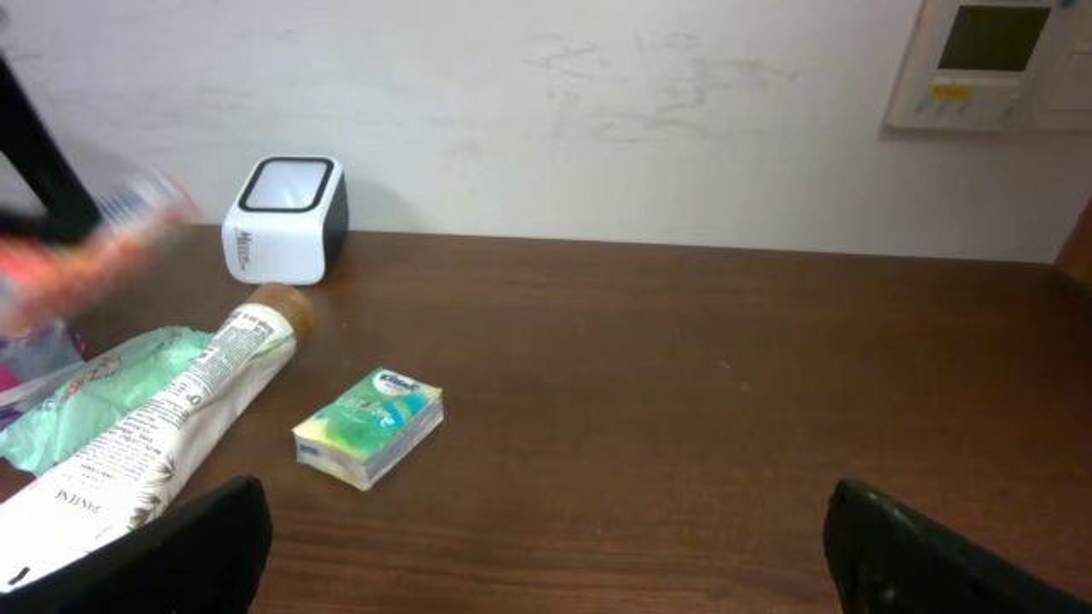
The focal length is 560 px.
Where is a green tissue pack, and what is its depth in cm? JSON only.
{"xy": [354, 440], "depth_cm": 30.4}
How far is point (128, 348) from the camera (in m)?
0.338
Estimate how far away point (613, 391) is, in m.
0.394
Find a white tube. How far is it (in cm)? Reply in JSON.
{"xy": [111, 486], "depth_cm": 26.5}
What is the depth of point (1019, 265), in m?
0.621
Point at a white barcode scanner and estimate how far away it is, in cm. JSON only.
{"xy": [285, 224], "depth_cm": 48.8}
